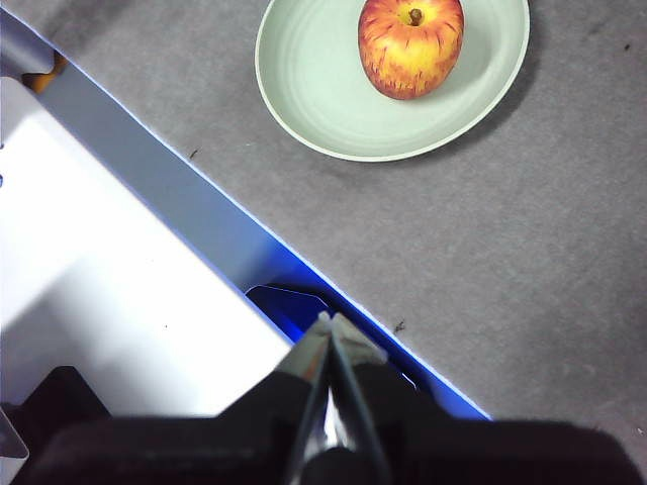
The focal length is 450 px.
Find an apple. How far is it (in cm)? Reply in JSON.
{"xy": [410, 46], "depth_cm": 28.3}
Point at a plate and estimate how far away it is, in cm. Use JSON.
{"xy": [324, 90], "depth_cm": 36.9}
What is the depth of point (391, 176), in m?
0.337
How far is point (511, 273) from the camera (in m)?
0.299
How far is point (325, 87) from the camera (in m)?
0.369
